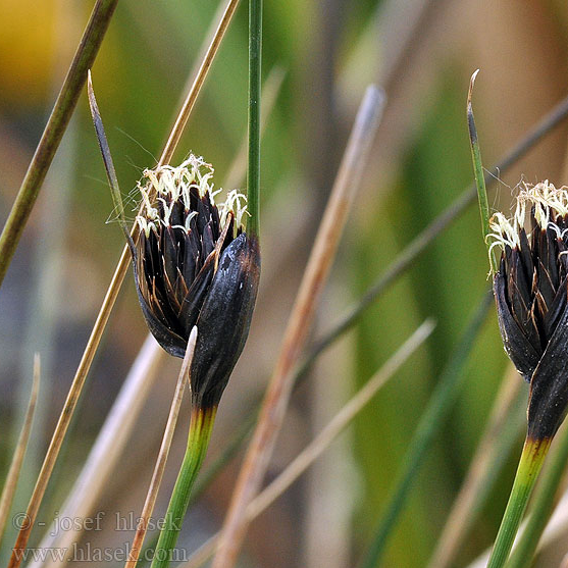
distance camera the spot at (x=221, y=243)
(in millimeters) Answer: 71 mm
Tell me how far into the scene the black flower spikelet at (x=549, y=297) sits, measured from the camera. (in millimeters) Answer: 72 mm
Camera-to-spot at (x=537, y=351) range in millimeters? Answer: 72 mm
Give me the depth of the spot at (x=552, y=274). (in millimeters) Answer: 72 mm
